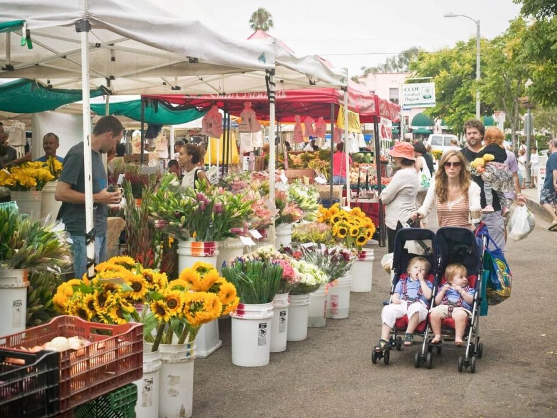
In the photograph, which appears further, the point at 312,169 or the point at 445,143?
the point at 445,143

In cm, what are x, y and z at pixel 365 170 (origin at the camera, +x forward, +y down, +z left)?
(1718, -91, -207)

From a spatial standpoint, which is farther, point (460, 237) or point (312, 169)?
point (312, 169)

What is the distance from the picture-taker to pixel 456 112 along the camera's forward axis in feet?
182

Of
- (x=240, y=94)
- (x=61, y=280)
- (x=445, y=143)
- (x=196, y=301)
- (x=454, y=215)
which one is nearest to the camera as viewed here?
(x=196, y=301)

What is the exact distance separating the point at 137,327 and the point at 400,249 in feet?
11.5

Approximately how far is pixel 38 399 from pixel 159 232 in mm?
4017

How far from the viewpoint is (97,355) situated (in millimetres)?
3616

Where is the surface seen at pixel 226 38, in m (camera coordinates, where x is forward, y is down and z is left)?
(7.27, -1.71, 0.52)

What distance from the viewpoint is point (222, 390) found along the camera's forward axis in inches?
237

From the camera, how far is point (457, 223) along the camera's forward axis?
743 centimetres

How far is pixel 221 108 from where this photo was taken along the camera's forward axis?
1620 cm

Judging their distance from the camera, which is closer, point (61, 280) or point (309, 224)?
point (61, 280)

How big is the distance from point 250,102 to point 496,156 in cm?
712

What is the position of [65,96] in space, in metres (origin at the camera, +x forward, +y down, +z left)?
(12.12, -1.88, 3.55)

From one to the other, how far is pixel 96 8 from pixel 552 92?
2133 centimetres

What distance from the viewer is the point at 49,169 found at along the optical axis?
347 inches

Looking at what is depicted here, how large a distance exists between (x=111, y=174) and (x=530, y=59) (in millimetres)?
13947

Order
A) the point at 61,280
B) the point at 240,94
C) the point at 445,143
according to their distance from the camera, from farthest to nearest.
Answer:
1. the point at 445,143
2. the point at 240,94
3. the point at 61,280

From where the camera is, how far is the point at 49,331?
4.21 meters

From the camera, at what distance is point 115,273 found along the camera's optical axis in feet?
15.5

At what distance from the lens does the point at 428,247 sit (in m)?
6.98

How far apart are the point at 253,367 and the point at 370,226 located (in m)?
3.72
